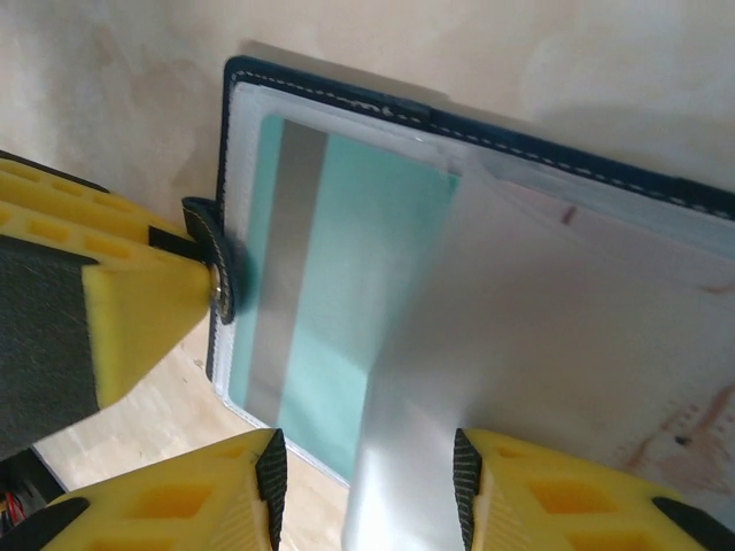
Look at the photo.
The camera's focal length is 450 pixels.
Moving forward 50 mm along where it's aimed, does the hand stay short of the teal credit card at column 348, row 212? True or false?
false
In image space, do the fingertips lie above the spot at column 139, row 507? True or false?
true
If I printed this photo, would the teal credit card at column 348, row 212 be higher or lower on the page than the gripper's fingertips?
higher
